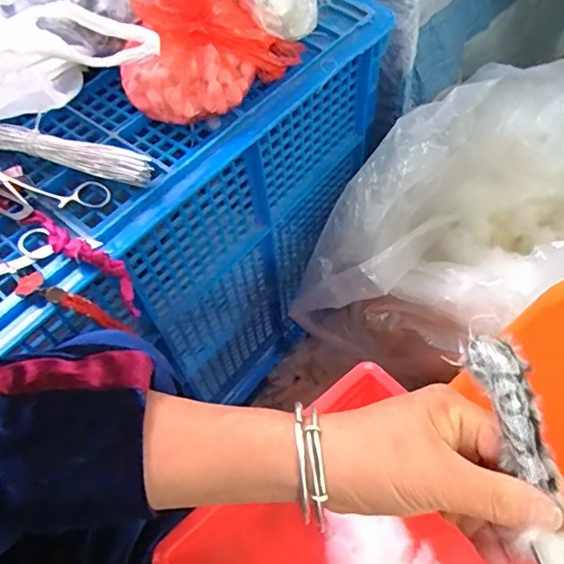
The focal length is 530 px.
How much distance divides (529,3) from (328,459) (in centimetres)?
86.3

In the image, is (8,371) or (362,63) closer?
(8,371)

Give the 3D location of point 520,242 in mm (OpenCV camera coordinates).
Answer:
(356, -60, 788)

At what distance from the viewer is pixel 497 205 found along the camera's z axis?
767mm

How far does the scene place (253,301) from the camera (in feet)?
2.41

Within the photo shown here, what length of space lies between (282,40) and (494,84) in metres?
0.27

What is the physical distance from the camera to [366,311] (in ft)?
2.08

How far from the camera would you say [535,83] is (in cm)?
64.4

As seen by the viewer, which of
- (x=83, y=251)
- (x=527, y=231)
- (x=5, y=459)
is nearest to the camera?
(x=5, y=459)

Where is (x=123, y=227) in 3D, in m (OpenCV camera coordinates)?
(-0.134, -0.047, 0.454)

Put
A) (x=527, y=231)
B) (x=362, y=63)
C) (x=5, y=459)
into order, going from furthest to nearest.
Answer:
(x=527, y=231) > (x=362, y=63) > (x=5, y=459)

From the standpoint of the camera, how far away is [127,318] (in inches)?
20.70

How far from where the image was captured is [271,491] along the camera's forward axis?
0.962 ft

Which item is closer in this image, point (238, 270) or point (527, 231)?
point (238, 270)

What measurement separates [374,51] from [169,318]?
1.220 ft

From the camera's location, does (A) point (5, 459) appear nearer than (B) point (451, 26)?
Yes

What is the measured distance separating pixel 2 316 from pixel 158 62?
24.8 cm

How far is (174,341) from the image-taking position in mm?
608

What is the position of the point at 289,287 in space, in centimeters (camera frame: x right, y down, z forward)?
(1.2, 0.7, 79.9)

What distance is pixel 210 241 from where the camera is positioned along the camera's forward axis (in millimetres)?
564

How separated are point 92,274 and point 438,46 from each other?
0.53 metres

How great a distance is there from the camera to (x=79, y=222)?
1.516ft

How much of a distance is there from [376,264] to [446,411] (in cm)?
32.2
